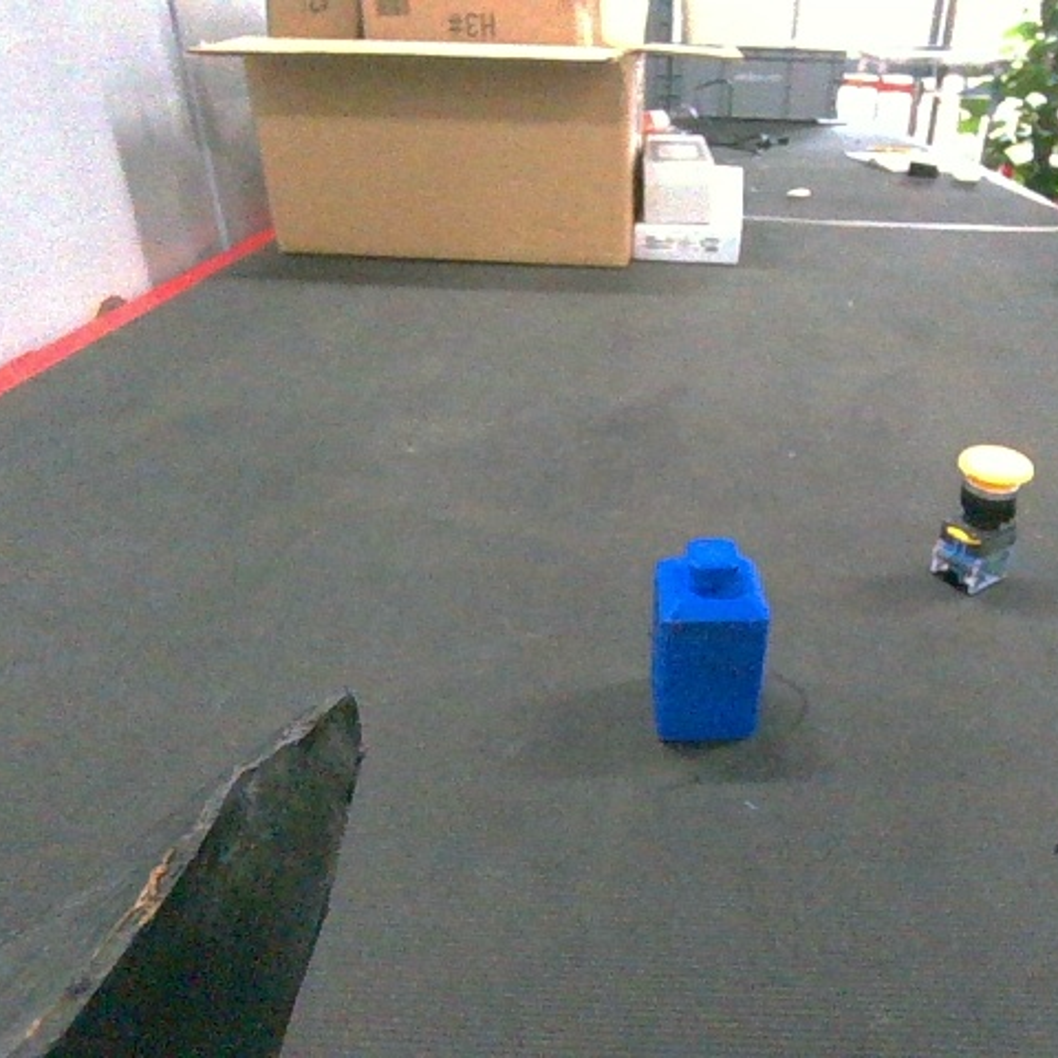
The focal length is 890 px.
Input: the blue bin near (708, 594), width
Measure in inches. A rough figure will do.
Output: ~2 inches.
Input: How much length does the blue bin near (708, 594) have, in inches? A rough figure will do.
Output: ~4 inches.
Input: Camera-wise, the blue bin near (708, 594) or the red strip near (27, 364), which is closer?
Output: The blue bin.
